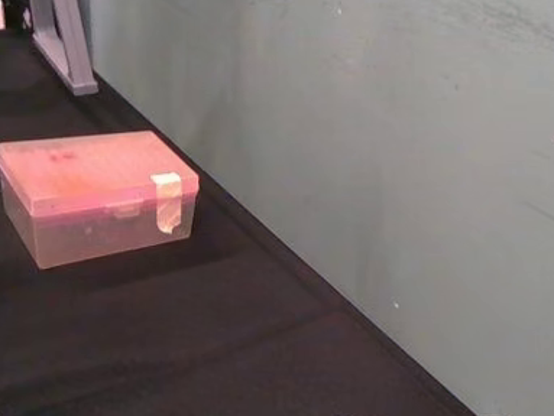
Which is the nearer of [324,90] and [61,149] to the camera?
[61,149]

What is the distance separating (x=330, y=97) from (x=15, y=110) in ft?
1.55

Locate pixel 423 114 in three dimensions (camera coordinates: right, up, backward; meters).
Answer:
(0.199, 0.127, -0.768)

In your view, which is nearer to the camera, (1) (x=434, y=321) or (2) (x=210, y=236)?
(2) (x=210, y=236)

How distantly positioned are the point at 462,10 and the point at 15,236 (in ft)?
1.82

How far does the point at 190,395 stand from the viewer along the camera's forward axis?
32.7cm

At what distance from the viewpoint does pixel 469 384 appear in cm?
79.2

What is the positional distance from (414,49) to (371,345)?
0.50 metres

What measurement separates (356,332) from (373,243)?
1.684 ft

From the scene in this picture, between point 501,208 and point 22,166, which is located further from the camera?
point 501,208

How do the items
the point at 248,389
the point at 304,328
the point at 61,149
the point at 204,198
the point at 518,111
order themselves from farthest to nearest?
the point at 518,111
the point at 204,198
the point at 61,149
the point at 304,328
the point at 248,389

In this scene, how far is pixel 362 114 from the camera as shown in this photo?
0.86m

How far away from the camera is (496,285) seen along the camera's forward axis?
0.72 metres

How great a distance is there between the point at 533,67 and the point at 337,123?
0.34m

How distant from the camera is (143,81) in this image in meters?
1.43

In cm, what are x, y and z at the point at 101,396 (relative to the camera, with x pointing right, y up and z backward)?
(-9.5, -10.4, -31.8)

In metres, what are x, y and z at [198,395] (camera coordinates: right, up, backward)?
(-0.044, -0.108, -0.328)

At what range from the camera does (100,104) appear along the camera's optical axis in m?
0.63

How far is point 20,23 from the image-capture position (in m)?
1.59

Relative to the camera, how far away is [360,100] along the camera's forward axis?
33.63 inches

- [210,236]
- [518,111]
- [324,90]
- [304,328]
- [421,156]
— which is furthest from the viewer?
[324,90]

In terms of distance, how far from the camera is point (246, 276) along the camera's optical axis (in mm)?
426

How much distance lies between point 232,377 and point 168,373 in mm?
37
